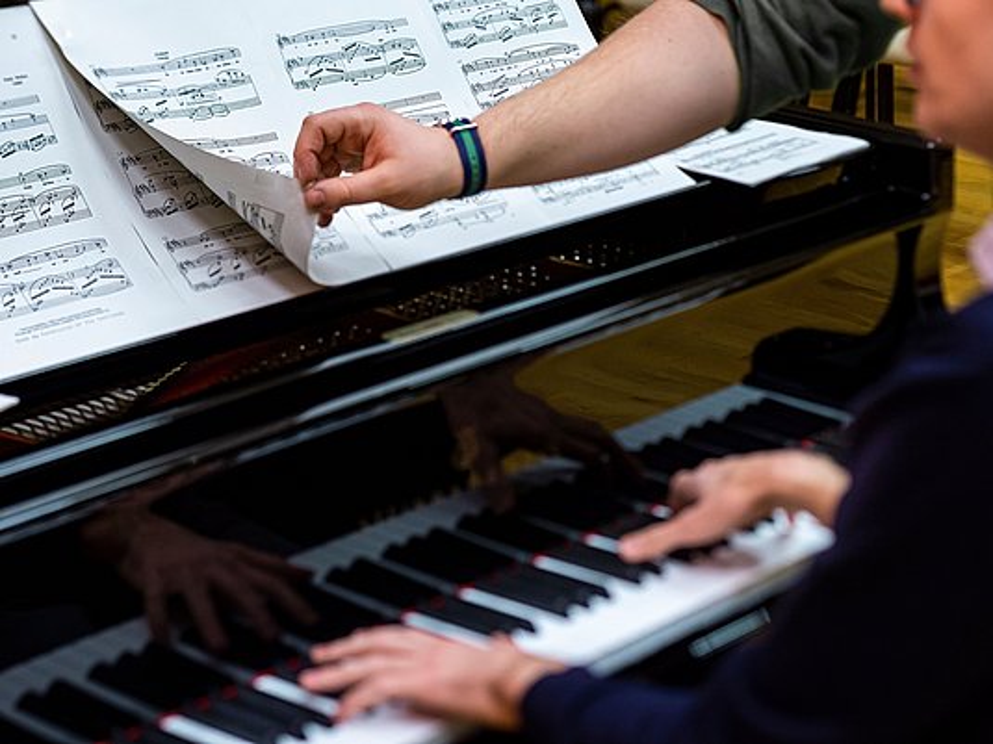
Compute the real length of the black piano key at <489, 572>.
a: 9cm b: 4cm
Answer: a: 9cm
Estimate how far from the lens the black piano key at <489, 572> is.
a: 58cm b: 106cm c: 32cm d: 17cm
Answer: b: 106cm
